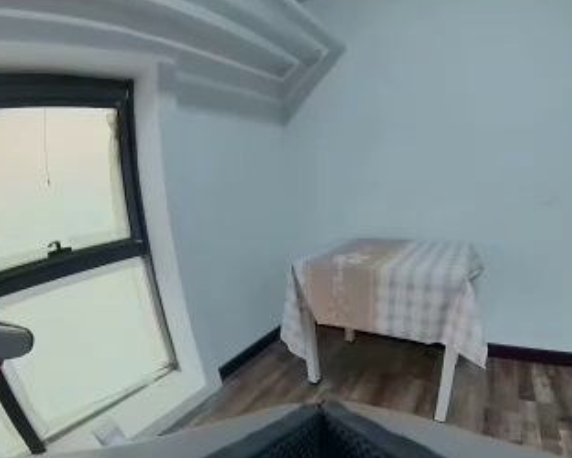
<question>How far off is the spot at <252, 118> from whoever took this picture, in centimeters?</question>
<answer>179.8</answer>
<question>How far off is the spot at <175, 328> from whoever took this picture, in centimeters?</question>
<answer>147.4</answer>
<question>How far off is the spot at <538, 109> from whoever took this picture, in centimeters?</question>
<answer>108.2</answer>
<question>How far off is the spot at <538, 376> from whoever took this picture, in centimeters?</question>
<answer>107.1</answer>
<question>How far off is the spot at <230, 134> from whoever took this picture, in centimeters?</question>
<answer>165.1</answer>
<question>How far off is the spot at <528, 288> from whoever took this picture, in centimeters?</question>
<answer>120.0</answer>
